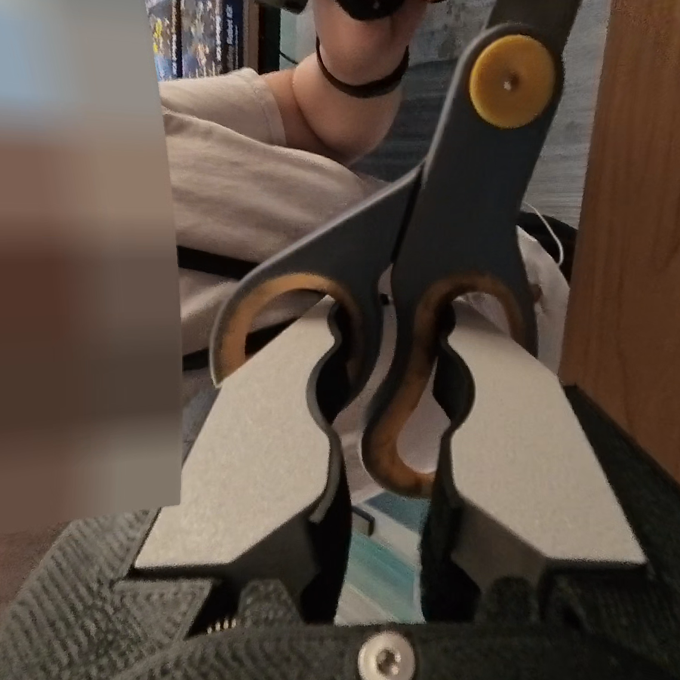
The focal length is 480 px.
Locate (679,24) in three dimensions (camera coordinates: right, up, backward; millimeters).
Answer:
(170, 157, -215)

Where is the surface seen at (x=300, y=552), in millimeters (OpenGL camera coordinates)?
(-5, -31, -73)

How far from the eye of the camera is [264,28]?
1331 millimetres

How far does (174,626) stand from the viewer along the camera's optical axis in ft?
0.199

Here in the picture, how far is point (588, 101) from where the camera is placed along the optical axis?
1.291 m

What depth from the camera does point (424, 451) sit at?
0.326 meters

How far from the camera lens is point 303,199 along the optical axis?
0.394 m

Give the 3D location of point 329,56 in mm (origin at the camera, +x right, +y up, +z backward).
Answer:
(-4, 196, -329)

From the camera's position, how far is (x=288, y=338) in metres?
0.111

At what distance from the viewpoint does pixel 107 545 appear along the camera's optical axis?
71mm

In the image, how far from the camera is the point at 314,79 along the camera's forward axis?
41.6cm

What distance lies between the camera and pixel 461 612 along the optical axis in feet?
0.612
